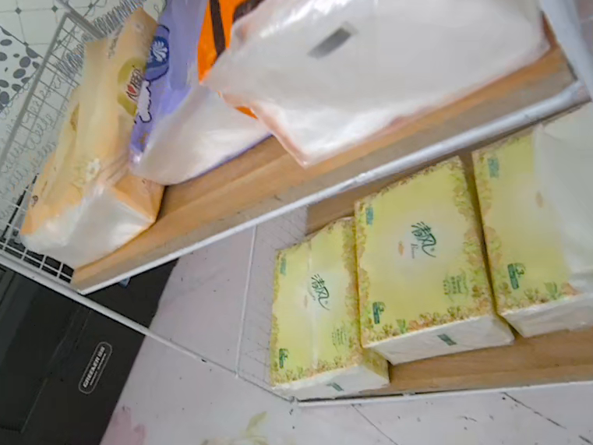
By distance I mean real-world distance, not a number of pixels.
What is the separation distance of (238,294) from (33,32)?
38.5 cm

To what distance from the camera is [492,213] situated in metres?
0.38

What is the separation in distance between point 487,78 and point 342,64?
4.5 centimetres

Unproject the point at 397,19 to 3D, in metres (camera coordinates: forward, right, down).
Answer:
(0.143, 0.025, -0.050)

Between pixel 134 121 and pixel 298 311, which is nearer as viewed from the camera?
pixel 134 121

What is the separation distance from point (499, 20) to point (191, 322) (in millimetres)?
551

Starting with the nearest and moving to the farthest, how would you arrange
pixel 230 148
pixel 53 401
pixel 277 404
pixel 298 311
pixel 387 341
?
pixel 230 148
pixel 387 341
pixel 298 311
pixel 277 404
pixel 53 401

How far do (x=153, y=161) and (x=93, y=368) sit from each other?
465mm

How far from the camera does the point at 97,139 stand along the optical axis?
26.9 centimetres

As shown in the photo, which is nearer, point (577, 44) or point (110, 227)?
point (577, 44)

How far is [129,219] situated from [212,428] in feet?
1.10

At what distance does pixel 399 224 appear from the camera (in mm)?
420

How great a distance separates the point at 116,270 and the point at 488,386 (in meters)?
0.26

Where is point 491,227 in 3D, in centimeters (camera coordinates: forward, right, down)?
(37.5, 12.7, 0.2)

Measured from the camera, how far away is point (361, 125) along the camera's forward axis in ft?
0.63

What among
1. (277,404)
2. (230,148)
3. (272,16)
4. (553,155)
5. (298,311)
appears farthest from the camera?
(277,404)

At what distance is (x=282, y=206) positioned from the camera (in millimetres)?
231

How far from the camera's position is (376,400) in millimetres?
440

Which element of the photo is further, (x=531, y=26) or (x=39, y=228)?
(x=39, y=228)

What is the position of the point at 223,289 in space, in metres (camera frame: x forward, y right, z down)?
(0.630, -0.093, 0.074)

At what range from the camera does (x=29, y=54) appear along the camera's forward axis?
61.5 cm

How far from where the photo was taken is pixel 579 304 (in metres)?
0.33

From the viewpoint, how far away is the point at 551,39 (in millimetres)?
162
